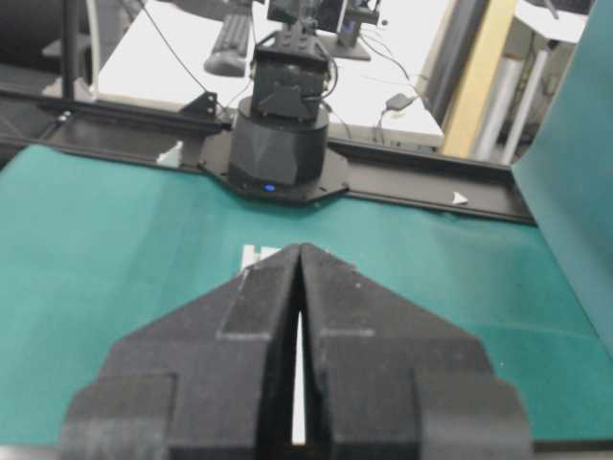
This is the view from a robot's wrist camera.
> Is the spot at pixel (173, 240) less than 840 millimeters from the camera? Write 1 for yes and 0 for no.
1
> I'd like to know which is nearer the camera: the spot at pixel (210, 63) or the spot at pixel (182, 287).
the spot at pixel (182, 287)
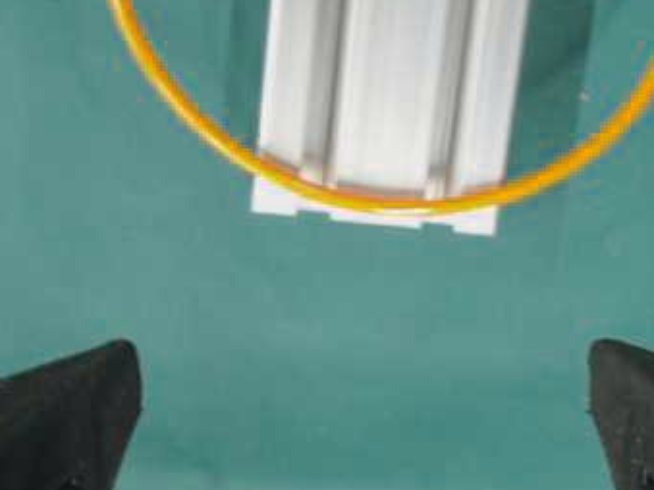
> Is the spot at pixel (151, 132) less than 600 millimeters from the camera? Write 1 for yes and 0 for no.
1
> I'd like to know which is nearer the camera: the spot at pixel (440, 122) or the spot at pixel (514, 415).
the spot at pixel (440, 122)
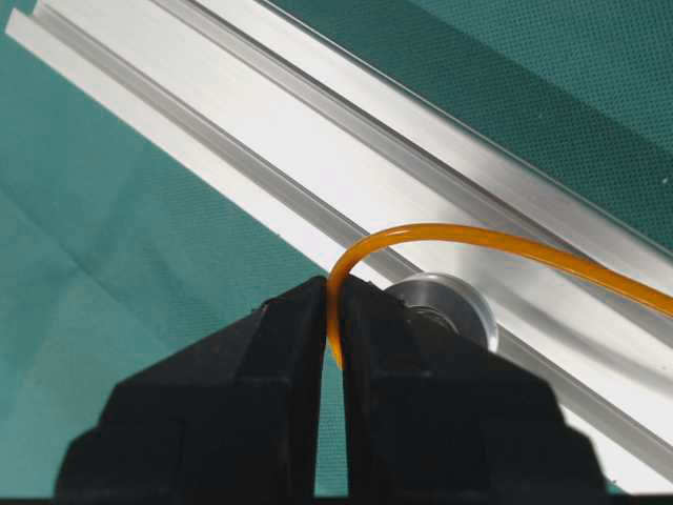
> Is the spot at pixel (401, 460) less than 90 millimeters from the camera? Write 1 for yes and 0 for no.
1
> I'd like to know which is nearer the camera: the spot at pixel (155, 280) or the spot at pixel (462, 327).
the spot at pixel (462, 327)
